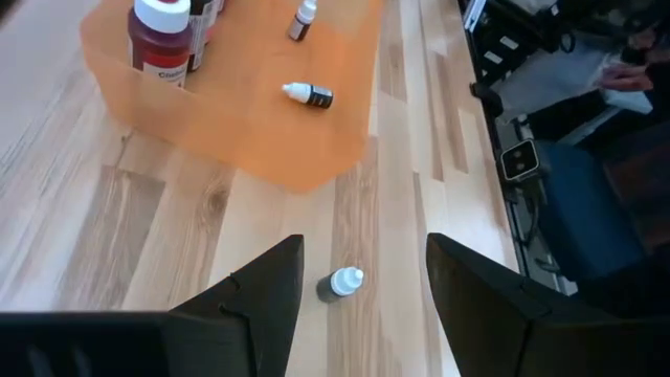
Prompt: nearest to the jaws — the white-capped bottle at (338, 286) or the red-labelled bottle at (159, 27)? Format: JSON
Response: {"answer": "white-capped bottle"}

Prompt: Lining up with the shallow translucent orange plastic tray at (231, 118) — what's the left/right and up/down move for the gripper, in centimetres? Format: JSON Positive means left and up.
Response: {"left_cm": 7.7, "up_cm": 2.6}

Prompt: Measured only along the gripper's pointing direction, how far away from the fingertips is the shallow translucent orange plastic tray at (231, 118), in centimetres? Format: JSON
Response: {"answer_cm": 12.0}

